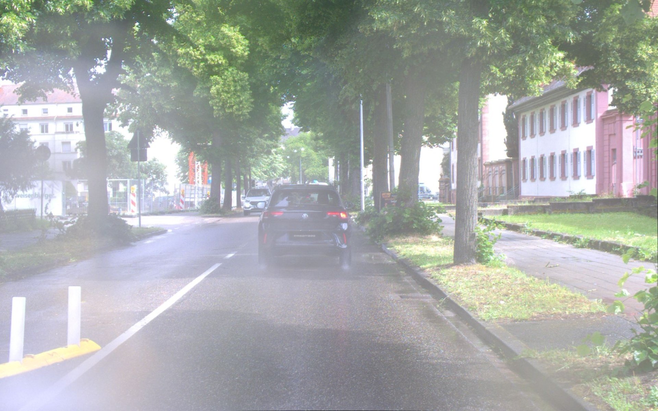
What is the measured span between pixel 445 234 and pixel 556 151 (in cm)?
4699

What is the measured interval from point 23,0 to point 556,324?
10570mm

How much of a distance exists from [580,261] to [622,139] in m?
41.0

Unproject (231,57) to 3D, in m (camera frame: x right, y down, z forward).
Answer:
(-5.21, -7.81, 64.06)

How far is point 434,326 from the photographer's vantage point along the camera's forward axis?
501 inches

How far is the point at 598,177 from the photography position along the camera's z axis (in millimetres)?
63592

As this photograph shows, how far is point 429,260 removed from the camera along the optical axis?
20.6 metres

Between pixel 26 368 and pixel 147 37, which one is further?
pixel 147 37

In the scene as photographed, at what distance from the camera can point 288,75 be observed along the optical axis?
74.9 m

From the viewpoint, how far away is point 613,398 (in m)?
7.76

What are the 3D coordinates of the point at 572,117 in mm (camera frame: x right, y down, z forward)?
(14610, -4929, 69721)

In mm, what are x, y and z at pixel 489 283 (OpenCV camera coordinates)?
(2226, 1118, 16076)

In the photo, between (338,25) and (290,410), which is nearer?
(290,410)

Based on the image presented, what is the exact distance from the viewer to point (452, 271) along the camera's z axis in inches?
717

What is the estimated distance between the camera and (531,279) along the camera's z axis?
1623cm

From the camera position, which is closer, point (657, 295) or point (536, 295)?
point (657, 295)

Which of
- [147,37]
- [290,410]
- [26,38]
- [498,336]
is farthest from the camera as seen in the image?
[147,37]

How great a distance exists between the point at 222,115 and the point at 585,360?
61202mm

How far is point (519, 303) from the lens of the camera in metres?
13.4

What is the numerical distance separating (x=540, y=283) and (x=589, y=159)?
51.0 m

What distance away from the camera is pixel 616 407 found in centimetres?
749

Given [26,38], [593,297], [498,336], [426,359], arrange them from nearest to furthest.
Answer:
[426,359], [498,336], [593,297], [26,38]

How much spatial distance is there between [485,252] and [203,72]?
53325mm
